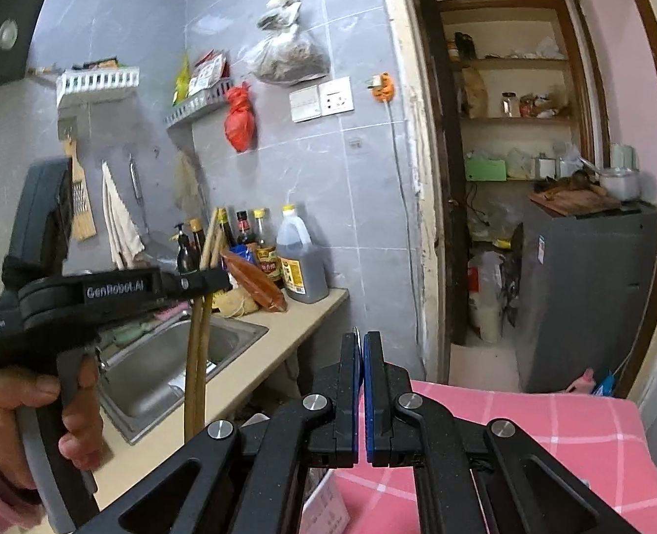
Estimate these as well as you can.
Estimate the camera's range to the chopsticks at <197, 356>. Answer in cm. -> 18.0 cm
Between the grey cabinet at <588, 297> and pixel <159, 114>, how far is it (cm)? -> 161.4 cm
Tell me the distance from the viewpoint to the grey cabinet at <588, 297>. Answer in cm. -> 77.8 cm
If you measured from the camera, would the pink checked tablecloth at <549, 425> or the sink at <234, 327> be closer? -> the pink checked tablecloth
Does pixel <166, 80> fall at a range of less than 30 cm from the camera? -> no
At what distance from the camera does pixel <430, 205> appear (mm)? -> 651 mm
